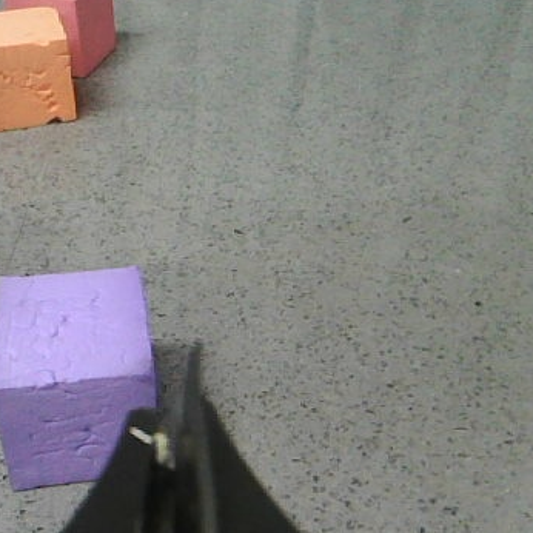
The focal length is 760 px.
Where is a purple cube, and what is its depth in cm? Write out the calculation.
Pixel: (73, 355)
Edge pixels: (59, 275), (84, 480)
Apparent span = √((84 - 59)² + (480 - 275)²) = 207 px
Physical span ≈ 8.1 cm
Distance = focal length · physical span / apparent span = 760 · 8.1 / 207 = 29.7 cm
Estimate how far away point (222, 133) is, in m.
0.51
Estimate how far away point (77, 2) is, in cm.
54.5
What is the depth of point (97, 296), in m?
0.30
